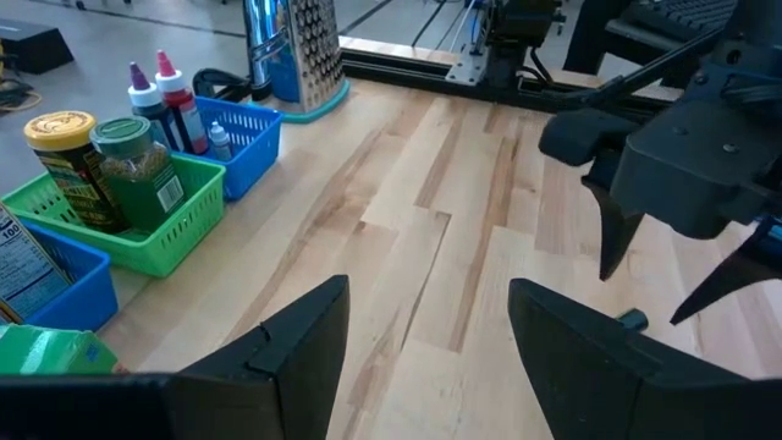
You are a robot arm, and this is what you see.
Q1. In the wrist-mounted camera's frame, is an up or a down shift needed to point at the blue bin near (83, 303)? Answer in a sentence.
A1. For the fingers to point right at the blue bin near (83, 303), the wrist-cam view says move down.

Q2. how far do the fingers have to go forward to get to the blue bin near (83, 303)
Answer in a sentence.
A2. The forward distance from the fingertips along the tool axis to the blue bin near (83, 303) is 14.7 centimetres.

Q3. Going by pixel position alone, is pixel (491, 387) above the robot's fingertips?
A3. No.

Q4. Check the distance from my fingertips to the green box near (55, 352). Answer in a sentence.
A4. The separation between the fingertips and the green box near (55, 352) measures 16.7 centimetres.

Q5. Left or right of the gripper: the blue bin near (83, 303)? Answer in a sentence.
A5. With the gripper as reference, the blue bin near (83, 303) sits to the left.

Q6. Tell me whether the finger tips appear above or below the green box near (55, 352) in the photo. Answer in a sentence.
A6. In the photo, the finger tips are above the green box near (55, 352).

